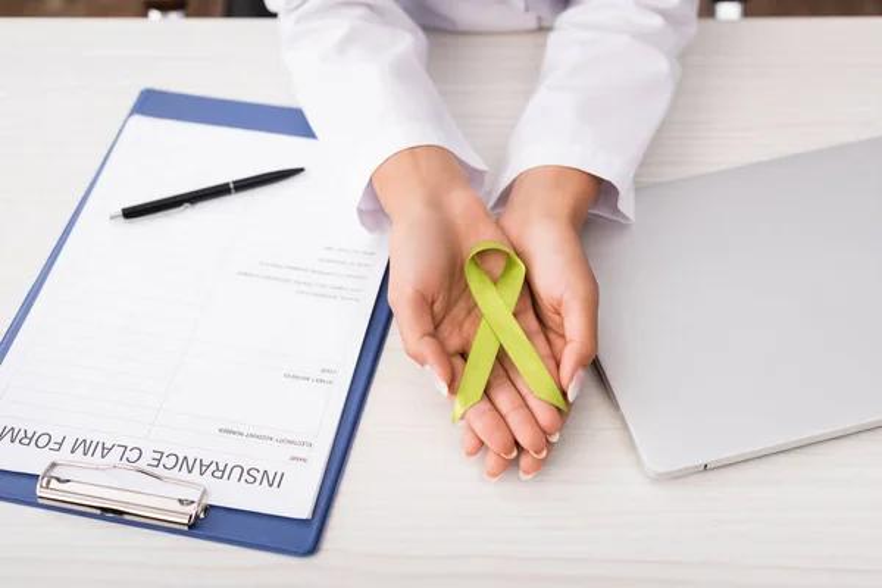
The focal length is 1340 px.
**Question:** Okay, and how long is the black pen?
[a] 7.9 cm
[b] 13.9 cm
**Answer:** b

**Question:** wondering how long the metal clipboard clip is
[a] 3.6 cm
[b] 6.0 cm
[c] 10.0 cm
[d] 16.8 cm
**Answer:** c

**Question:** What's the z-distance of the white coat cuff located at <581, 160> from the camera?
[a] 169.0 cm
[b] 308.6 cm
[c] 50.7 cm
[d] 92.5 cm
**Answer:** d

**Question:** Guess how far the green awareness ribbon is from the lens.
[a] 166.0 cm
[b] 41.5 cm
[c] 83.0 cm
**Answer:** c

